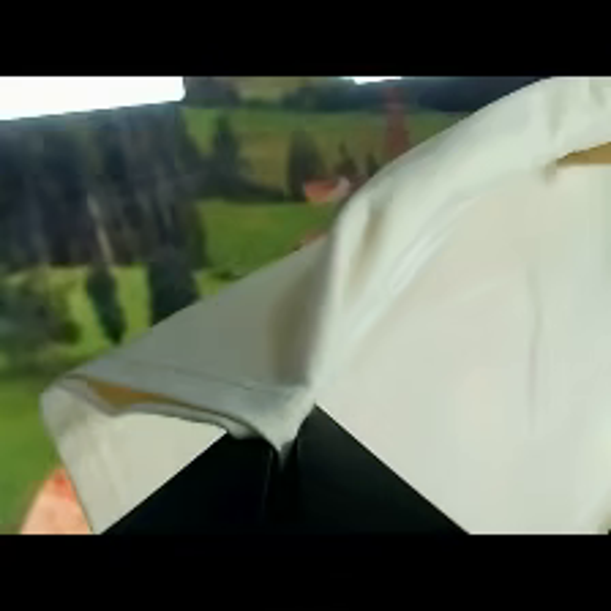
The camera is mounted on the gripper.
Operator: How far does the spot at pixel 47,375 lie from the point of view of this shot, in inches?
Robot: 9.3 inches
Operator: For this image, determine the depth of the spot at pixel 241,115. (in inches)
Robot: 10.9 inches
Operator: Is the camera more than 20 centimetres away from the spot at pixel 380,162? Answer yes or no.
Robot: yes
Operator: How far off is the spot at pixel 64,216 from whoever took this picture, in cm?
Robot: 23.4 centimetres
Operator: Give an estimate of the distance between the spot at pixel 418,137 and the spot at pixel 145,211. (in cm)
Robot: 16.9 centimetres
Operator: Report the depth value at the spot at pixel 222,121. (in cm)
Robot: 27.2 centimetres
